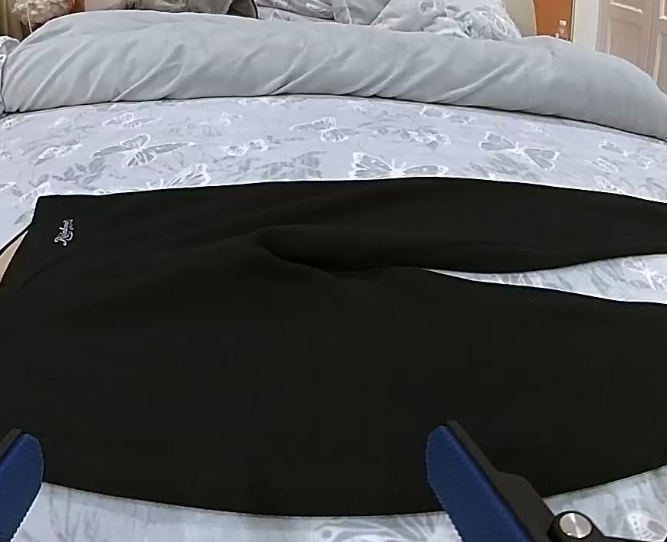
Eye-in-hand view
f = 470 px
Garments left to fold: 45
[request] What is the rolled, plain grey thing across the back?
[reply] A grey comforter
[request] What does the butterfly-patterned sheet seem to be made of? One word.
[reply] Fabric
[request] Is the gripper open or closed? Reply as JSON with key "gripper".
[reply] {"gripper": "open"}
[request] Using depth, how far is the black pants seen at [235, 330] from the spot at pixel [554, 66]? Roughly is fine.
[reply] 94 centimetres or so.
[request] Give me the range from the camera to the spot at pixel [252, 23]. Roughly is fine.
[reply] 98 centimetres from the camera.
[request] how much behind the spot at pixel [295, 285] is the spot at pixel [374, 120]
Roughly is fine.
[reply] My estimate is 40 centimetres.
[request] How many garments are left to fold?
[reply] There are 45 garments left to fold.
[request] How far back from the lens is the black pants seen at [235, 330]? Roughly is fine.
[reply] I'd estimate 33 centimetres.
